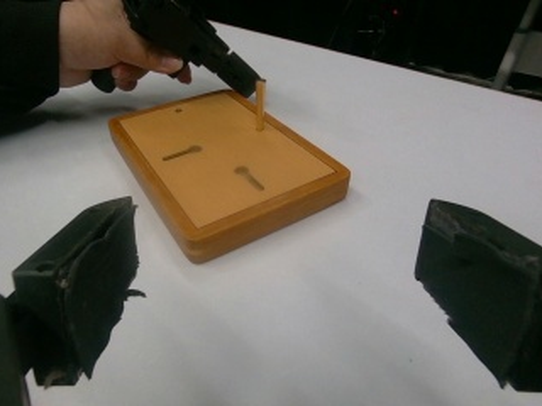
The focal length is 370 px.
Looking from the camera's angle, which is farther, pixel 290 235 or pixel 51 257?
pixel 290 235

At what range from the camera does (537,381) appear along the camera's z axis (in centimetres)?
7.2

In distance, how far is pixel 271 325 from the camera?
7.24 inches

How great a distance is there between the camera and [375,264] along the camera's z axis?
0.217m

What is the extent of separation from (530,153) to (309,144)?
18.7 centimetres

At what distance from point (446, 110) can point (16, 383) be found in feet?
1.319

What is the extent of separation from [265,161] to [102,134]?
0.168 metres

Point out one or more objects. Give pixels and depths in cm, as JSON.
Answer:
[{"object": "peg", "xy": [259, 104], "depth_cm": 29.4}]

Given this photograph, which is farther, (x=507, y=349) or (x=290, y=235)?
(x=290, y=235)

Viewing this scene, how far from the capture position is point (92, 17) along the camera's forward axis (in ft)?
0.899

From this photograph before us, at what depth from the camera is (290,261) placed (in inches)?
8.53

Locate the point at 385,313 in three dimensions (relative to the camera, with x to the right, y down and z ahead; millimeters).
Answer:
(58, 56, 192)

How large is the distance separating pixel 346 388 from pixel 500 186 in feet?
0.654

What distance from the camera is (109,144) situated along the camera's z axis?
0.311 m

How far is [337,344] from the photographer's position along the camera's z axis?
0.178m

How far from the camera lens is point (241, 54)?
49.1cm

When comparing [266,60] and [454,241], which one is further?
[266,60]

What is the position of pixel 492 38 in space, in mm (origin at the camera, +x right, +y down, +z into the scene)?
(888, -668, 1558)
